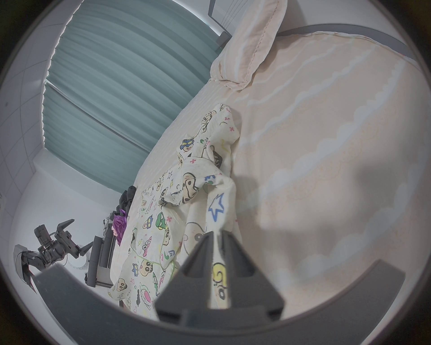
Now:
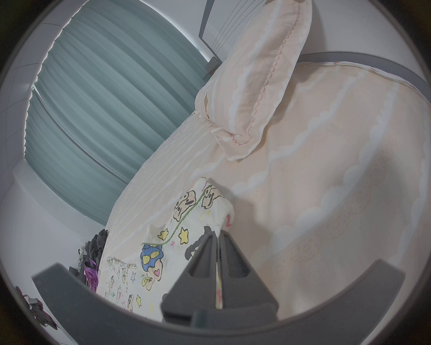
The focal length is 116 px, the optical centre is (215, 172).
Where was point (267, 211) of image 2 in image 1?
[250, 101]
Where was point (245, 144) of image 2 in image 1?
[243, 84]
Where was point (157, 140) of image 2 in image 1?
[175, 110]
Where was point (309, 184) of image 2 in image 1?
[268, 88]
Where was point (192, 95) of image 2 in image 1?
[205, 66]
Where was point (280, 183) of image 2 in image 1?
[257, 92]
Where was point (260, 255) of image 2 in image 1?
[246, 112]
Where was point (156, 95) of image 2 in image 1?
[172, 69]
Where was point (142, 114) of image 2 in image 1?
[160, 87]
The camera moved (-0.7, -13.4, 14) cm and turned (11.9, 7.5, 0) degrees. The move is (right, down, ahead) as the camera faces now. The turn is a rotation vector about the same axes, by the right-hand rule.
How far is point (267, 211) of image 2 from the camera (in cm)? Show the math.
Same point in image 1: (250, 101)
Lens distortion: too large to triangulate
Depth ≈ 10.0 cm
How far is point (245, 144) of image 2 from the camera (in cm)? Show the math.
Same point in image 1: (243, 84)
Lens distortion: too large to triangulate
Depth ≈ 17.0 cm
